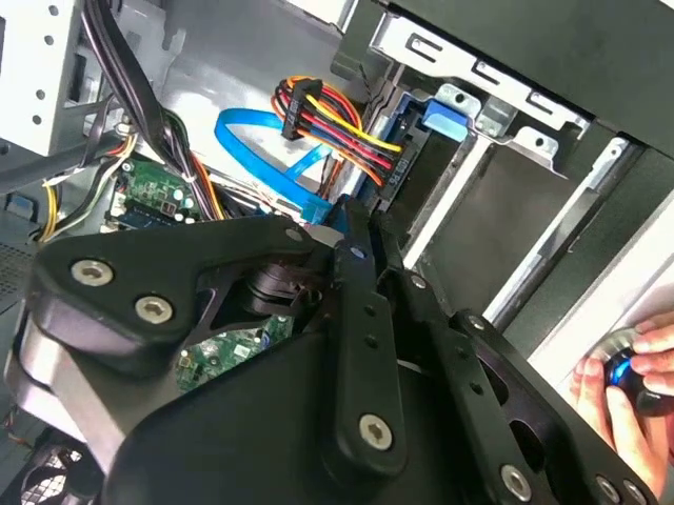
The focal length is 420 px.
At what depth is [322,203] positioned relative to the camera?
0.522 ft

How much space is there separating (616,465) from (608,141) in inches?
4.40

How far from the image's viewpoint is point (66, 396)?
6.7 cm

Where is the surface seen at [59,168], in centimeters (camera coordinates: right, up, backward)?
(-15.3, 4.6, -23.0)

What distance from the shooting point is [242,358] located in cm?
38.8

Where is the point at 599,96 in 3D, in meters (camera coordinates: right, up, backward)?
(0.089, 0.052, -0.138)

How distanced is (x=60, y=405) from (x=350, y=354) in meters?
0.051

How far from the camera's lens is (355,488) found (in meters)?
0.059

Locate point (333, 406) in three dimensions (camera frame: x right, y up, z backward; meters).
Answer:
(0.000, -0.024, -0.065)

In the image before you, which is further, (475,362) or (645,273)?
(645,273)

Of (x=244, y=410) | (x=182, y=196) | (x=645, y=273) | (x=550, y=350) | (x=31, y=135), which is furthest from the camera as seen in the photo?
(x=550, y=350)

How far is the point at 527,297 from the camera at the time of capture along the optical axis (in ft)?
0.563

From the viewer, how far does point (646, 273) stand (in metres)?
0.358

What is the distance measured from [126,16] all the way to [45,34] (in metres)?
0.105

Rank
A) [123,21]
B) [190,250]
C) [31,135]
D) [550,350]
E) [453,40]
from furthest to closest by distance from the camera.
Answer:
[550,350] > [123,21] > [31,135] > [453,40] > [190,250]

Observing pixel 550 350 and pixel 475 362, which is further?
pixel 550 350

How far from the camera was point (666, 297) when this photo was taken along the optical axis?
1.203ft

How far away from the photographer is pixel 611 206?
15.2 centimetres

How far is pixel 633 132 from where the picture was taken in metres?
0.142

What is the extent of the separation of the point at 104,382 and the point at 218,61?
284mm

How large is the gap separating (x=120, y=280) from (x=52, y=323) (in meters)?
0.012

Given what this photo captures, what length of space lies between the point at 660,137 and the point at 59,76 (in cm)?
21.5

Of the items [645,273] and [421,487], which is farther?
[645,273]
